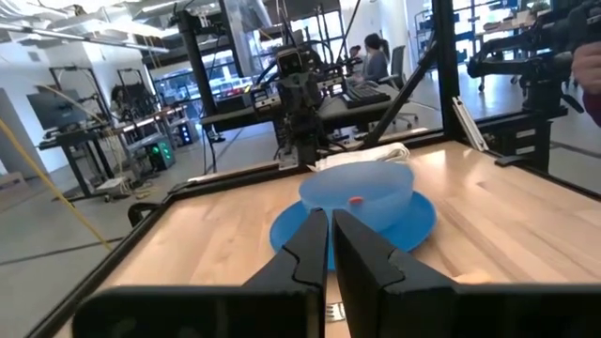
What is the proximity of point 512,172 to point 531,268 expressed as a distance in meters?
0.256

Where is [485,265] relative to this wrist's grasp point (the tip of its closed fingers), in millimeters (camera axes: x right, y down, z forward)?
(193, 85, 228)

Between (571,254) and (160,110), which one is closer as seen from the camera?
(571,254)

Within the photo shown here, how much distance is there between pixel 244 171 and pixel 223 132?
43.3 cm

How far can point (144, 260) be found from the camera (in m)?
0.522

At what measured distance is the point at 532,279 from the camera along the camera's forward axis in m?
0.304

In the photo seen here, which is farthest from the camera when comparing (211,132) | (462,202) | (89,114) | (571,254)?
(89,114)

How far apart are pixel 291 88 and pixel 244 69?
0.619 m

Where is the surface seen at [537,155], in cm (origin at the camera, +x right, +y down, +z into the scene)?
(58.9, -4.2, 75.5)

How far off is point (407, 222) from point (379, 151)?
22.8 centimetres

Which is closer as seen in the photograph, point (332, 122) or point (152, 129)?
point (332, 122)

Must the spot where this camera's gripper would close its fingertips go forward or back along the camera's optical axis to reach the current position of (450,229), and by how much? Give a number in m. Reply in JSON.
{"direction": "forward", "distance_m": 0.303}

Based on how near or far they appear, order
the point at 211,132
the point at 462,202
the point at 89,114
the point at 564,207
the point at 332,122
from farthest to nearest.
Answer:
1. the point at 89,114
2. the point at 211,132
3. the point at 332,122
4. the point at 462,202
5. the point at 564,207

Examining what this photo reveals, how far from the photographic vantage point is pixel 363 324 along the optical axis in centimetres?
7.2

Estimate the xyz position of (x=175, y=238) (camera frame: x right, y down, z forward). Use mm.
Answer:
(-244, 126, 579)

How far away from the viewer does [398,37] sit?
443.7 cm

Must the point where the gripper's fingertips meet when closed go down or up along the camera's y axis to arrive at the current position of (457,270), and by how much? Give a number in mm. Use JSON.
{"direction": "down", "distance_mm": 91}

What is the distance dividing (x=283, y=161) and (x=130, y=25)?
191.39 inches

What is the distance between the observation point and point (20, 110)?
13.374ft

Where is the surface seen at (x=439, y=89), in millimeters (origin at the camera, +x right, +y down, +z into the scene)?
(328, -198, 725)

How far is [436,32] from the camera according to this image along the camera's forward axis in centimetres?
68.3

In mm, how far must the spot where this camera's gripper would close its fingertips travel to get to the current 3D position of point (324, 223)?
19

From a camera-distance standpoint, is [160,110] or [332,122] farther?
[160,110]

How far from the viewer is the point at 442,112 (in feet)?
2.409

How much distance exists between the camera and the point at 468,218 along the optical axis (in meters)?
0.426

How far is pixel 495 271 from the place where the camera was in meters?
0.324

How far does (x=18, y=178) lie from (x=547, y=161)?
6.410 meters
